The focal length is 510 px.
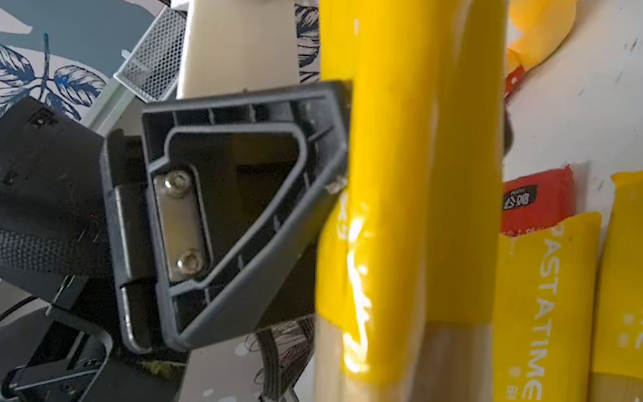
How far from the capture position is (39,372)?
25.2cm

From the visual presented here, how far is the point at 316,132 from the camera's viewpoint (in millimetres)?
104

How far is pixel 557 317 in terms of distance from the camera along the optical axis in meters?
0.34

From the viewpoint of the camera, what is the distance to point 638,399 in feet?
0.93

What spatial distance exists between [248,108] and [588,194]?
38.8 centimetres

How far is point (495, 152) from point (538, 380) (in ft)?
0.94

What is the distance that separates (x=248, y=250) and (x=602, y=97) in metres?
0.46

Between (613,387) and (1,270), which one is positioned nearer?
(1,270)

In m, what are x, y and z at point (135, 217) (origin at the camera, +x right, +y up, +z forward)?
(-0.057, -0.004, 0.165)

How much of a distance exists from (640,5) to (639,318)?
340 millimetres

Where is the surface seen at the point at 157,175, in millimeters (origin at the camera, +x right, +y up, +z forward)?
(-45, 7, 146)

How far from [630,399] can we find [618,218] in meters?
0.12

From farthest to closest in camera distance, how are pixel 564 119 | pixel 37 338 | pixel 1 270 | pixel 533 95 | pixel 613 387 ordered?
pixel 533 95
pixel 564 119
pixel 613 387
pixel 37 338
pixel 1 270

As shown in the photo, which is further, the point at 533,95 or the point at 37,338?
the point at 533,95

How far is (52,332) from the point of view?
265 mm

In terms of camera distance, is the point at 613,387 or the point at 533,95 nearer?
the point at 613,387

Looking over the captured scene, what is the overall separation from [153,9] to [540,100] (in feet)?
1.53

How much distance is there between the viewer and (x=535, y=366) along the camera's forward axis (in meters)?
0.33

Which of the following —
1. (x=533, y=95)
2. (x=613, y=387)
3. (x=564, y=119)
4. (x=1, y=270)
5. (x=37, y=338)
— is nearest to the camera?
(x=1, y=270)

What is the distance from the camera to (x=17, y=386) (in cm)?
25.2

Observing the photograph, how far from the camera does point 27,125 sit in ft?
0.71

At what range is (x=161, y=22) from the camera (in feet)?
1.89

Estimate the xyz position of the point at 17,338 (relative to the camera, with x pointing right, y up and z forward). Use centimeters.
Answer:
(-15.0, -6.3, 27.4)
